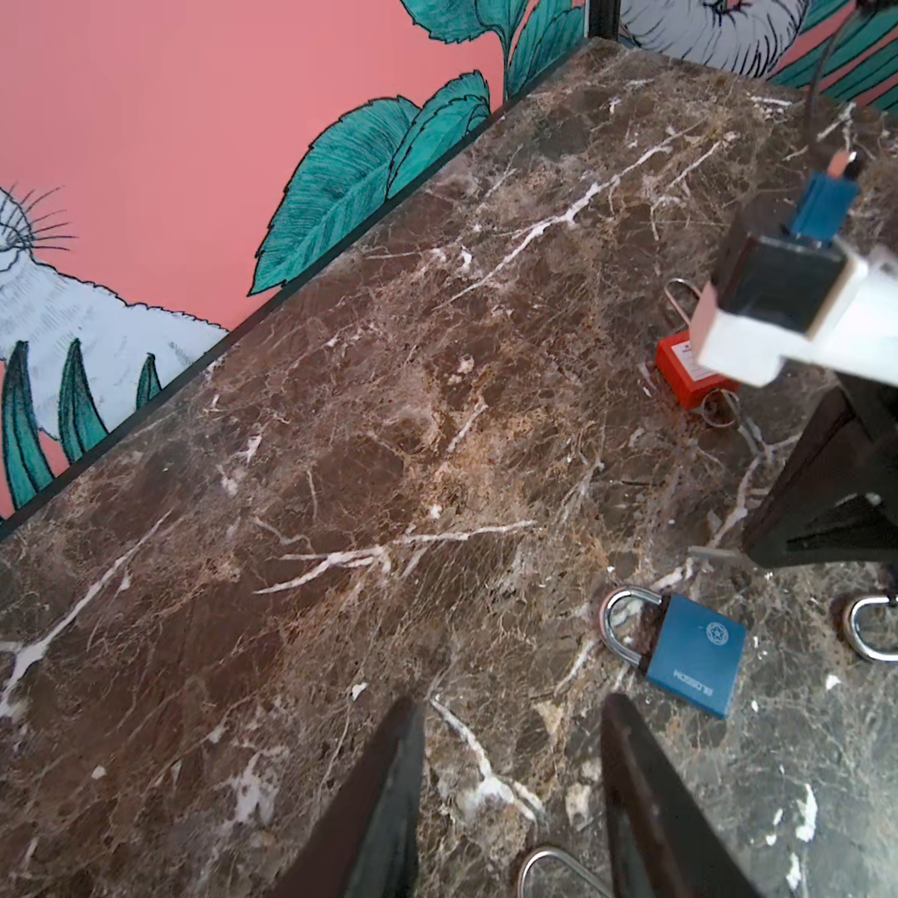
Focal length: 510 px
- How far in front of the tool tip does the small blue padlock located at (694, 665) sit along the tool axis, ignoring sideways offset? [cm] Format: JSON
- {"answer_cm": 11.0}
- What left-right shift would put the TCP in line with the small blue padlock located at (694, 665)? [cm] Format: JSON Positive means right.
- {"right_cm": 9.4}
